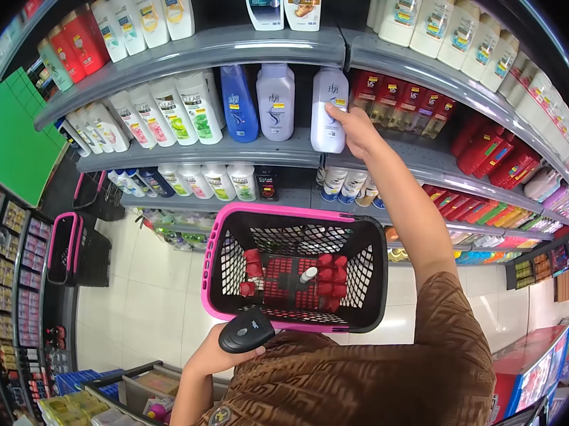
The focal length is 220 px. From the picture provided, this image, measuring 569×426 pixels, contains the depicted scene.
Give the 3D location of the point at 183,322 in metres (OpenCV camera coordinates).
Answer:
(-0.749, 0.807, 1.352)

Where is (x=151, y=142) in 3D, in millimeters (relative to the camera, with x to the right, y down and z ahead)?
(-370, -206, 510)

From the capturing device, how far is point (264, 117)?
45.8cm

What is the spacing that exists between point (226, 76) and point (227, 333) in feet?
1.526

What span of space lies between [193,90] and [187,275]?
4.693 feet

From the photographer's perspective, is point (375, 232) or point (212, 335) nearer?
point (212, 335)

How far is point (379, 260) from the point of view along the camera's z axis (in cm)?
66.1

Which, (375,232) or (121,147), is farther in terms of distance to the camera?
(375,232)

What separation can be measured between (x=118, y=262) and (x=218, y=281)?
147.2 centimetres

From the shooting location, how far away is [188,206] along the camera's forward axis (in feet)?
3.074

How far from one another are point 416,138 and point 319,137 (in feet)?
1.260

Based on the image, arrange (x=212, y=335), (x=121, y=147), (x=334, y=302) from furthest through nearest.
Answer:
(x=334, y=302) > (x=121, y=147) > (x=212, y=335)

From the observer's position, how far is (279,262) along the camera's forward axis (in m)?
1.078

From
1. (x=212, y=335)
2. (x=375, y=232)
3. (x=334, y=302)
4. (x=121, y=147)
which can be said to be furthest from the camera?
(x=334, y=302)

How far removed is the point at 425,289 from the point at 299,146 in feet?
1.358

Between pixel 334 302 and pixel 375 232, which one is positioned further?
pixel 334 302

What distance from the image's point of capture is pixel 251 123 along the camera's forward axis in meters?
0.473

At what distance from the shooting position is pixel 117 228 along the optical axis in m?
1.581

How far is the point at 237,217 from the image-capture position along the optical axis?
757mm

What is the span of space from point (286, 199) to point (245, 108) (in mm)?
454

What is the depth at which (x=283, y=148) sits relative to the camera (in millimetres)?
520

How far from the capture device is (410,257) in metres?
0.357

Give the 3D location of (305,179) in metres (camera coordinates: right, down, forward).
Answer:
(0.084, -0.130, 0.854)
